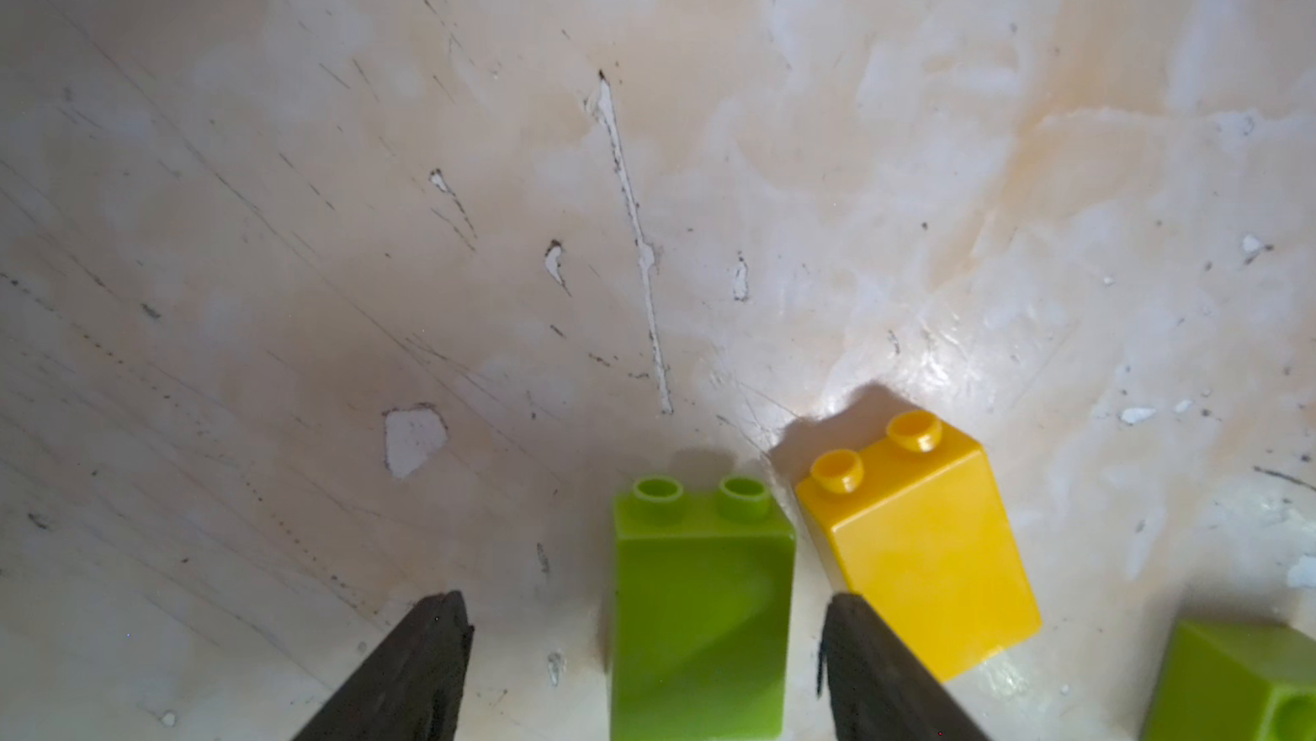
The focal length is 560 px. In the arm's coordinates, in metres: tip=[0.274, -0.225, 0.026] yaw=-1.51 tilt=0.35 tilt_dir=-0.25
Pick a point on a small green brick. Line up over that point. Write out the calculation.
Small green brick: pixel (702, 629)
Spot straight below the gripper: (632, 621)
Gap right in the picture ≈ 0.012 m
Gap up in the picture ≈ -0.003 m
Picture right, in the arm's axes = (cos(yaw), sin(yaw)) = (cos(-1.51), sin(-1.51)) = (0.061, -0.998)
Picture up, in the arm's axes = (-sin(yaw), cos(yaw)) = (0.998, 0.061)
Move = gap right · picture right + gap up · picture up = 0.012 · (0.061, -0.998) + (-0.003) · (0.998, 0.061) = (-0.002, -0.012) m
Goal = tip + move = (0.274, -0.225) + (-0.002, -0.012) = (0.272, -0.237) m
Distance to move = √((-0.002)² + (-0.012)²) = 0.012 m
Already lined up (within 0.02 m)? 0.012 < 0.02, so yes
